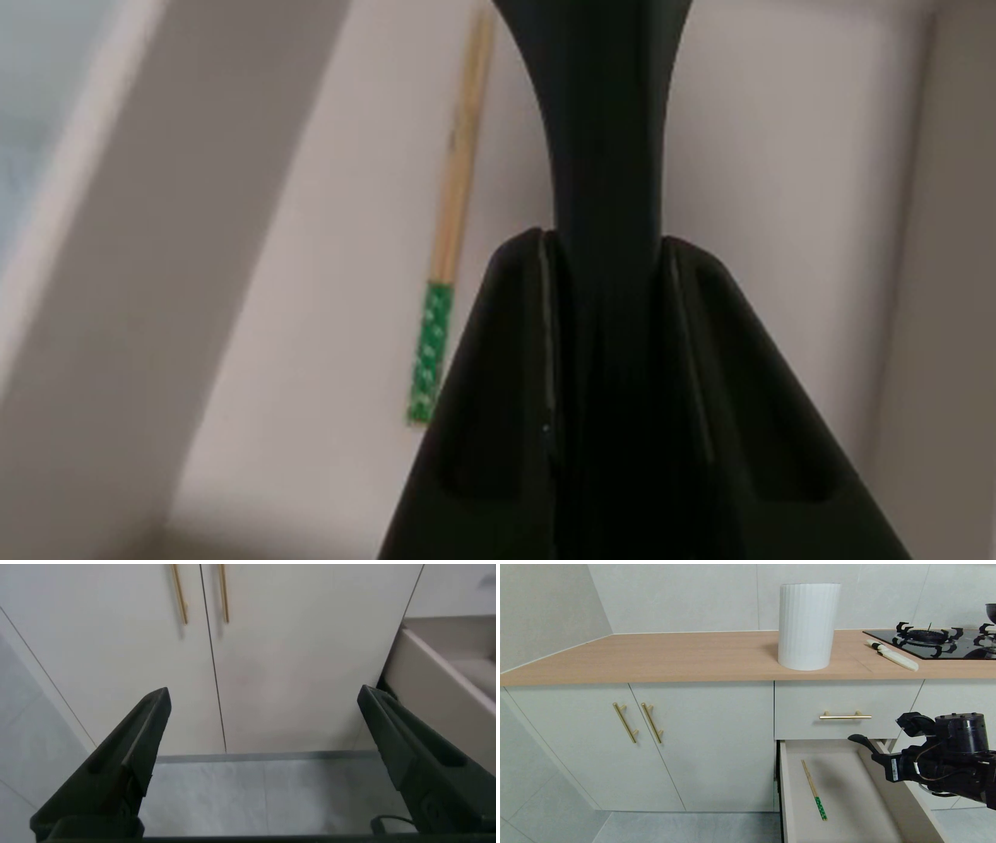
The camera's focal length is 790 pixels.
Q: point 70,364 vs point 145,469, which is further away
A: point 145,469
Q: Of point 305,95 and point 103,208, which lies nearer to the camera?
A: point 103,208
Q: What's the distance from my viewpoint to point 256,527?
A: 39.7 cm
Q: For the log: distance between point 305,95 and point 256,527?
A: 22.4 cm
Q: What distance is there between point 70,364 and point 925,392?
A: 33.7 cm
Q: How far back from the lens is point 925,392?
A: 31.2 cm
